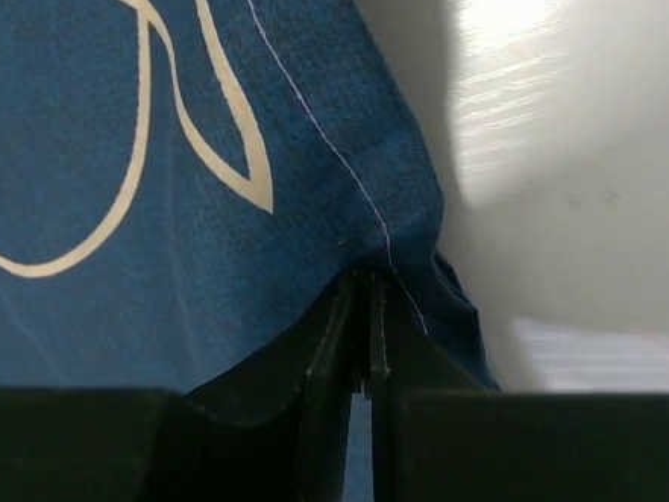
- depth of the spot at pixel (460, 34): 10.4 centimeters
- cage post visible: No
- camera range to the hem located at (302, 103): 12.3 centimeters
